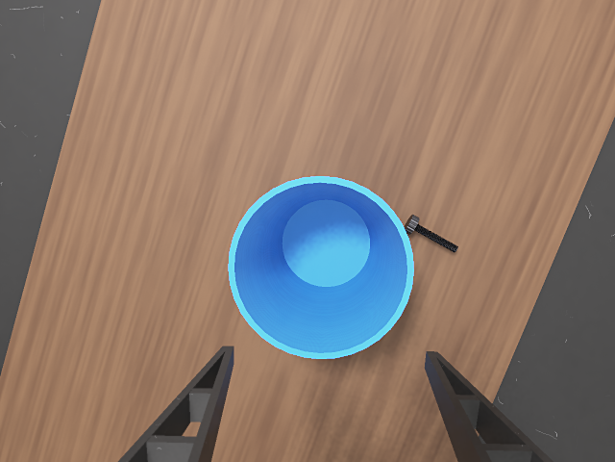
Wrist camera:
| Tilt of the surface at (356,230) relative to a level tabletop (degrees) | 0° |
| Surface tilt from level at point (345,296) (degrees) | 81° |
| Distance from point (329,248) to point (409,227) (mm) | 52 mm |
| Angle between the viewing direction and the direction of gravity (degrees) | 8° |
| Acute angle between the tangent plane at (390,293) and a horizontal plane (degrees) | 81° |
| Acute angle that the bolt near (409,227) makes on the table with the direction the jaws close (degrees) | 27° |
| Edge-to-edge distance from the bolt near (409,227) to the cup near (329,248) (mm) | 17 mm |
